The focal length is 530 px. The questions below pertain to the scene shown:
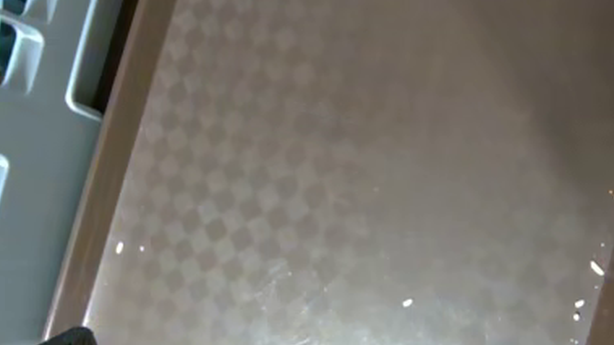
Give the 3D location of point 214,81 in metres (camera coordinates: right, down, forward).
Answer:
(-0.053, -0.053, 0.315)

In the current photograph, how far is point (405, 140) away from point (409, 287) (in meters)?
0.074

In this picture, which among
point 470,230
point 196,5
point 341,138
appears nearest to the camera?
point 470,230

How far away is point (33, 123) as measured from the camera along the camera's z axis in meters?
0.305

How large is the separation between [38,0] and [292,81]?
143 millimetres

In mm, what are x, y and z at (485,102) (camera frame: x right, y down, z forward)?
(87, -34, 249)

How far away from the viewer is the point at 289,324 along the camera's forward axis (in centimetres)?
27.8

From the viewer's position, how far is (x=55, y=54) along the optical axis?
12.10 inches

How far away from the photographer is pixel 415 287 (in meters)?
0.252

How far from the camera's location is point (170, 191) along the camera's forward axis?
0.319 metres

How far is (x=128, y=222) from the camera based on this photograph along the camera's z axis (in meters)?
0.329

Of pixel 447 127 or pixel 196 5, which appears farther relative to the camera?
pixel 196 5

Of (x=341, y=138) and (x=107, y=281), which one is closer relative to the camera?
(x=341, y=138)

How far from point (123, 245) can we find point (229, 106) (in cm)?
10.8

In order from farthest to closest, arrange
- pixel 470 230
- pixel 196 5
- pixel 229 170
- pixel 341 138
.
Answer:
pixel 196 5
pixel 229 170
pixel 341 138
pixel 470 230

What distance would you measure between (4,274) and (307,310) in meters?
0.174

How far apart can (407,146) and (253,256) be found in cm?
10.3

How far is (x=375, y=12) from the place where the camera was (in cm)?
27.9

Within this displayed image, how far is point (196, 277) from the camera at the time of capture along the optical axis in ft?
1.001

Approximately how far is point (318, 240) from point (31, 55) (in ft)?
0.608

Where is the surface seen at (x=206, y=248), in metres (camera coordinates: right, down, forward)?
(-0.056, 0.043, 0.304)

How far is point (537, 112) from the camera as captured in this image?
239 mm

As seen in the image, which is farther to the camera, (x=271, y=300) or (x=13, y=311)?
(x=13, y=311)
